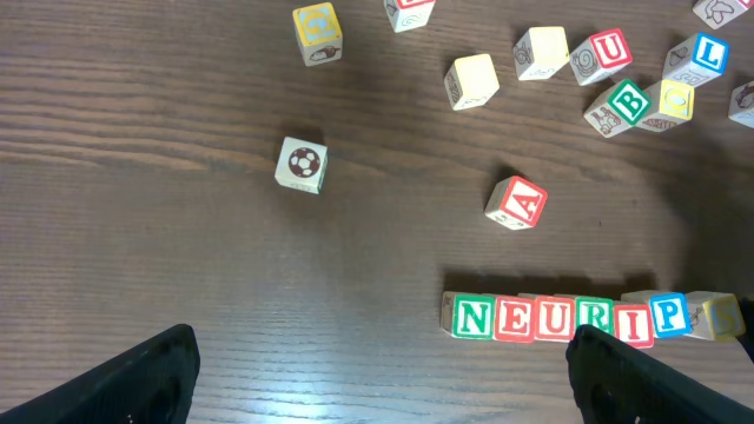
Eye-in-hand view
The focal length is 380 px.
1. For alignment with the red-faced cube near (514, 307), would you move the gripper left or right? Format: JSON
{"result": "right"}
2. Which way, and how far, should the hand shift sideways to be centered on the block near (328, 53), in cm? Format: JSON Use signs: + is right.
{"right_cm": -4.0}
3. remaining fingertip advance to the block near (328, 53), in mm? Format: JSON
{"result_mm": 249}
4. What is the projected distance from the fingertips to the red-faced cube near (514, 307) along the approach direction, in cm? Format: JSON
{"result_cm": 14.0}
